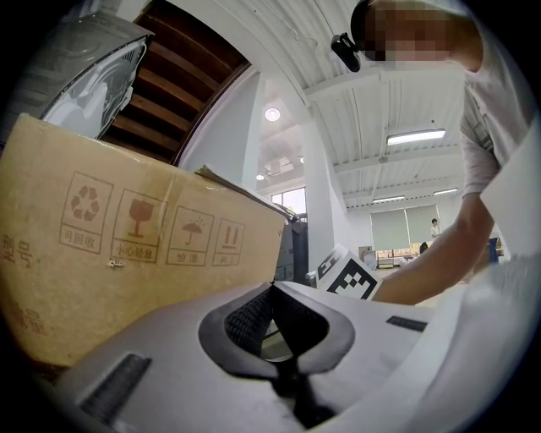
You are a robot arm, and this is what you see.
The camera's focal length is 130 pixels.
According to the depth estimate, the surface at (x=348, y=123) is 1.67 meters from the camera.
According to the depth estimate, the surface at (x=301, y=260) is 1.31 meters from the camera.
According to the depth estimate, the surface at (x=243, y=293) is 0.08 meters from the camera.
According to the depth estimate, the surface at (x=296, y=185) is 3.43 meters from the camera.
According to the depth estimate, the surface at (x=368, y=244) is 4.42 meters from the camera.
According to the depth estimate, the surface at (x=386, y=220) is 4.38 meters from the camera.
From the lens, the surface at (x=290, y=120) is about 2.09 meters away.
